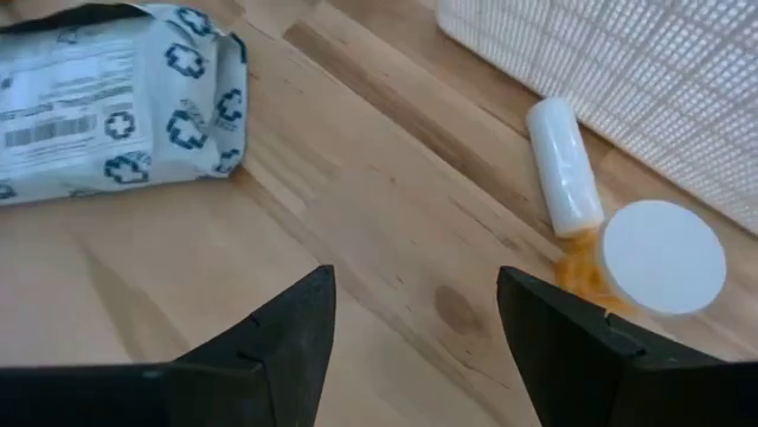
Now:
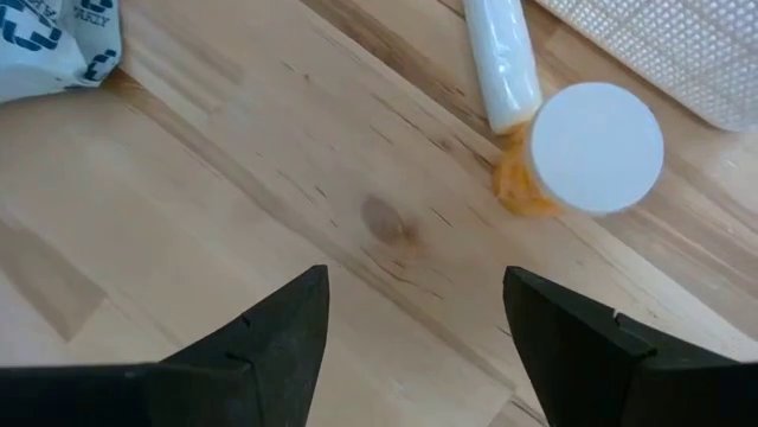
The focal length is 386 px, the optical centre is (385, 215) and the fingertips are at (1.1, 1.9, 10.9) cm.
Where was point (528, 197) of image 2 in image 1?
[596, 296]
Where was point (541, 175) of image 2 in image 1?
[613, 276]
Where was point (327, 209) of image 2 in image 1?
[404, 295]
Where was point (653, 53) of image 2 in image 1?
[701, 176]
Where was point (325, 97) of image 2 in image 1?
[407, 197]
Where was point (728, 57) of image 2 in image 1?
out of view
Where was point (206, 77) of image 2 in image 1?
[308, 174]
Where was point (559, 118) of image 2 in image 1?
[627, 228]
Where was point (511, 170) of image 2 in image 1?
[575, 270]
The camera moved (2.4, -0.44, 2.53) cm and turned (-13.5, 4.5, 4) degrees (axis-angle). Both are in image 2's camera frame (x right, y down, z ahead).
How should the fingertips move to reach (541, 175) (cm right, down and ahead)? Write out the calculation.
In image 1: (613, 276)
Lens distortion: small, but the parallax is too slight for a reliable depth
Depth by eye ≈ 13.0 cm
Right of the camera = (x − centre x) × depth / focal length = (541 − 385) × 13.0 / 386 = 5.3 cm
Down from the camera = (y − centre y) × depth / focal length = (175 − 215) × 13.0 / 386 = -1.3 cm
Offset = (right, down, depth) − fingertips = (5.3, -1.3, 13.0) − (1.1, 1.9, 10.9) = (4.2, -3.2, 2.1) cm
Between the fingers? no
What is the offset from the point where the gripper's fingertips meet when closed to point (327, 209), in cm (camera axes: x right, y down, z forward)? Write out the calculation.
In image 1: (404, 295)
Lens distortion: small
Without the rotation = (404, 295) rotated by (13.5, -4.5, -4) degrees = (376, 202)
Shift in x = 376 − 327 = 49 px
Pixels from centre = 376 − 385 = -9 px
Depth = (focal length × move right − pixels from centre × move ahead) / shift = (386 × 2.4 − (-9) × 2.53) / 49 = (926.4 − (-22.77)) / 49 = 949.17 / 49 = 19.4 cm
Right of the camera = (x − centre x) × depth / focal length = (327 − 385) × 19.4 / 386 = -2.9 cm
Down from the camera = (y − centre y) × depth / focal length = (209 − 215) × 19.4 / 386 = -0.3 cm
Offset = (right, down, depth) − fingertips = (-2.9, -0.3, 19.4) − (1.1, 1.9, 10.9) = (-4.0, -2.2, 8.5) cm
Between the fingers? no
